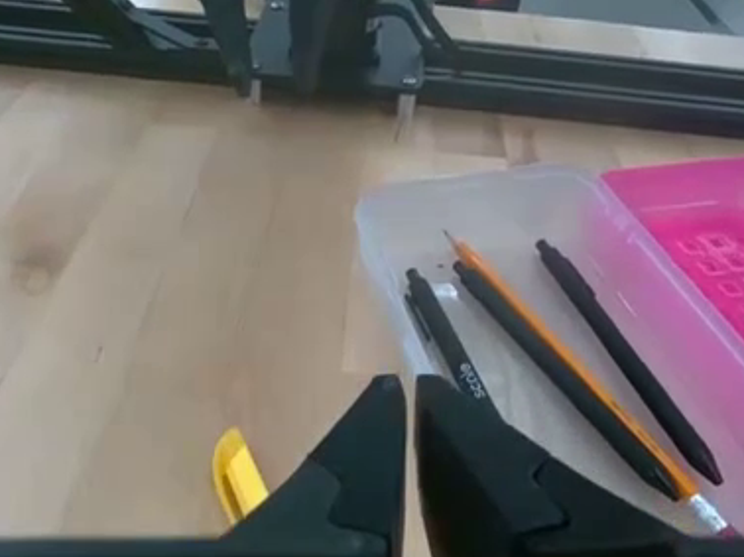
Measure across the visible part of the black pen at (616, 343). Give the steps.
Physical span ≈ 14.6 cm
Edge pixels: (540, 240), (719, 483)
Span in the image = √((719 - 540)² + (483 - 240)²) = 302 px
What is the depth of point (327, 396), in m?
0.27
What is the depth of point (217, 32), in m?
0.20
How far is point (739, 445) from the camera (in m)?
0.26
